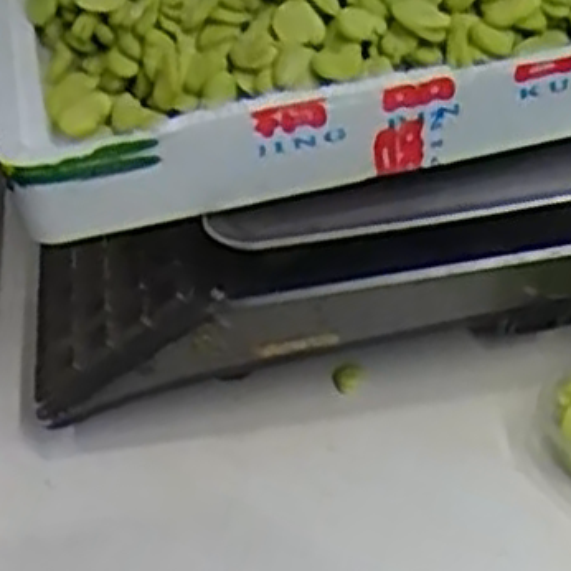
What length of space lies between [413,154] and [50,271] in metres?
0.238

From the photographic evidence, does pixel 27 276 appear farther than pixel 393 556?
Yes

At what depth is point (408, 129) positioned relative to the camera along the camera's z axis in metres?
0.527

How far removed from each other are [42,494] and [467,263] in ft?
0.852

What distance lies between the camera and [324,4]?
0.540 metres

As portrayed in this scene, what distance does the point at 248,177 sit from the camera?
526 millimetres

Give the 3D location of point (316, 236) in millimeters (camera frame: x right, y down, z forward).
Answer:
(15, -23, 537)

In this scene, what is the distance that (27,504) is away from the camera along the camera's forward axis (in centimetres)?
59.4

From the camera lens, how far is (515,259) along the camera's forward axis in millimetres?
559

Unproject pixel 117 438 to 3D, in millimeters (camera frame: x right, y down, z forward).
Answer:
(-95, 87, 623)

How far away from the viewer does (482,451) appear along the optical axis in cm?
59.0

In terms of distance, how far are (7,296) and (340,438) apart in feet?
0.814

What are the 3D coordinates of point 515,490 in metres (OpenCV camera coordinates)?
(0.122, 0.109, 0.570)

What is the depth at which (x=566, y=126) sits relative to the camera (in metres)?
0.555

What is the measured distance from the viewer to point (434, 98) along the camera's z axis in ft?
1.693

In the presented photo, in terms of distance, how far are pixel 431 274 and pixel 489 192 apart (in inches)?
1.97

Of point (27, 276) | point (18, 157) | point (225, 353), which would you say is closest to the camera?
point (18, 157)

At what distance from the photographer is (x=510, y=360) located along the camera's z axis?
62.9 cm

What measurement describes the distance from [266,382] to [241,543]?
108 mm

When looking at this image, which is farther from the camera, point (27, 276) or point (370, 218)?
point (27, 276)

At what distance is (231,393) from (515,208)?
19.8 cm

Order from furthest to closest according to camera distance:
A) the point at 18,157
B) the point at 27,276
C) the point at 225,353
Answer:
1. the point at 27,276
2. the point at 225,353
3. the point at 18,157
